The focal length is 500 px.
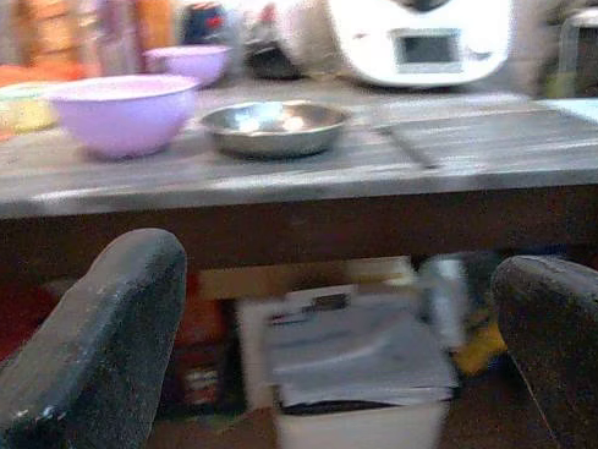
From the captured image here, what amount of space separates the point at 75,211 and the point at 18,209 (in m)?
0.042

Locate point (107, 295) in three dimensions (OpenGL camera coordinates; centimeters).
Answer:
(-2.8, -1.0, -7.1)

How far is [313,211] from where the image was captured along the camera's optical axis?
0.433m

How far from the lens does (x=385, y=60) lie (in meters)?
0.778

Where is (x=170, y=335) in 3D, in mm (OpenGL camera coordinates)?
(-25, -21, -95)

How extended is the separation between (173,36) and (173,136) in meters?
0.516

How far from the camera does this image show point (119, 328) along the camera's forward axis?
0.068 m

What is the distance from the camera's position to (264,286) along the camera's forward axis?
0.979 meters

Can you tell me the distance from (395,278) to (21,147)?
2.472 ft

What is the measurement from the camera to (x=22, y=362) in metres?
0.061

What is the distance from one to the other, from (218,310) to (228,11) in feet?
1.951

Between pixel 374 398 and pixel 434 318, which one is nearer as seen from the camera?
pixel 374 398

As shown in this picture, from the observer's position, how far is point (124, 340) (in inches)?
2.75

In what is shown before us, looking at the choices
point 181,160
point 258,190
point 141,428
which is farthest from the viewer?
point 181,160

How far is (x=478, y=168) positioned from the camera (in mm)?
435

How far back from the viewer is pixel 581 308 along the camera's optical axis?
7.3 centimetres

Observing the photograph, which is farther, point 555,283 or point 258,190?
point 258,190

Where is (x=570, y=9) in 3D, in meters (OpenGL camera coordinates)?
(0.504, 0.400, -0.902)

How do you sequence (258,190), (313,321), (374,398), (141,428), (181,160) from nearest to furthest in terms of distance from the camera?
1. (141,428)
2. (258,190)
3. (181,160)
4. (374,398)
5. (313,321)

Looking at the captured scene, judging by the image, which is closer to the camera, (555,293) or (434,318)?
(555,293)

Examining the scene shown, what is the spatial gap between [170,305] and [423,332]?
902 millimetres

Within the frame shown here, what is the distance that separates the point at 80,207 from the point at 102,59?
13.84 inches

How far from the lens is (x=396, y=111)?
0.666 m
